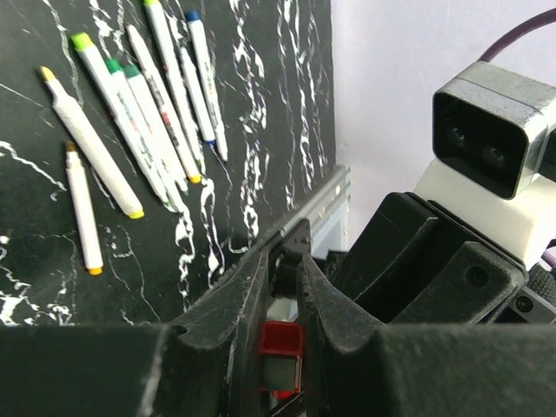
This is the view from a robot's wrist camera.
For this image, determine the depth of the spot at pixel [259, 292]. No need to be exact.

Somewhere near 102 mm.

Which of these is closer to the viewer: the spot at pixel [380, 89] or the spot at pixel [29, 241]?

Looks like the spot at pixel [29, 241].

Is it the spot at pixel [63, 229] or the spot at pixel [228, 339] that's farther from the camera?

The spot at pixel [63, 229].

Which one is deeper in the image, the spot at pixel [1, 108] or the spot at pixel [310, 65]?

The spot at pixel [310, 65] is farther.

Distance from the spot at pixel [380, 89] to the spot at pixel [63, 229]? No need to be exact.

~511 mm

